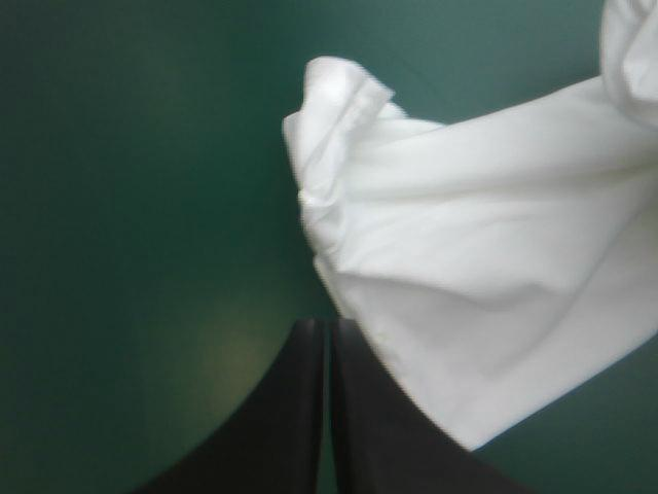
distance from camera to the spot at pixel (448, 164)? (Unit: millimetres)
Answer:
About 296 mm.
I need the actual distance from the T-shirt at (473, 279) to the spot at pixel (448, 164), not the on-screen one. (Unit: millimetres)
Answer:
About 68 mm.
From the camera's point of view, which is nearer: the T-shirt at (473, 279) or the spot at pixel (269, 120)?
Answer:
The T-shirt at (473, 279).
